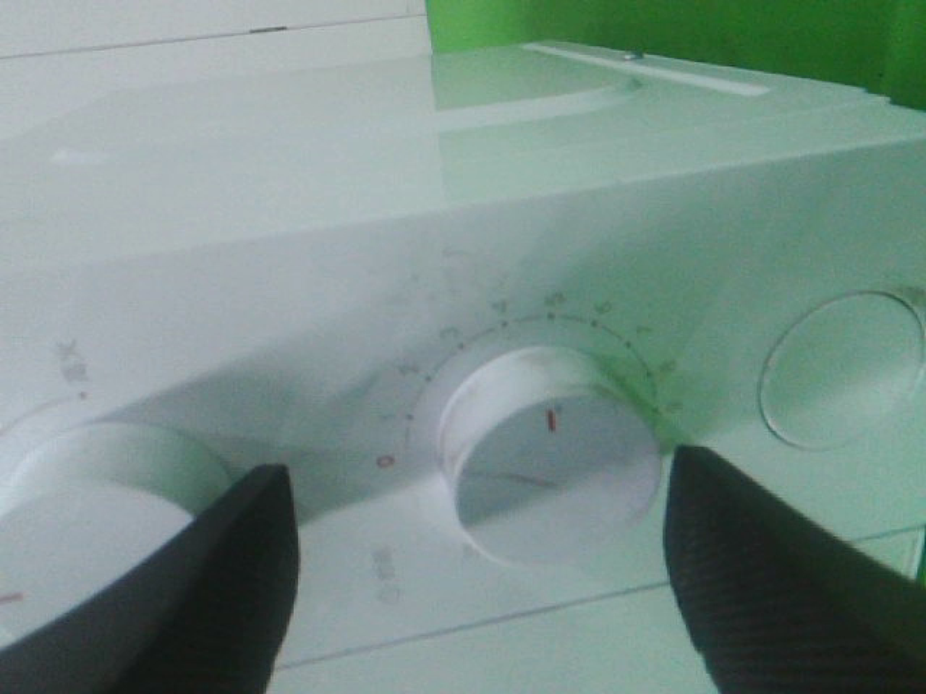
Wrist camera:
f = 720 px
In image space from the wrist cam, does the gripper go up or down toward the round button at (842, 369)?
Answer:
up
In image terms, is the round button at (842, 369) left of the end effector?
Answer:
no
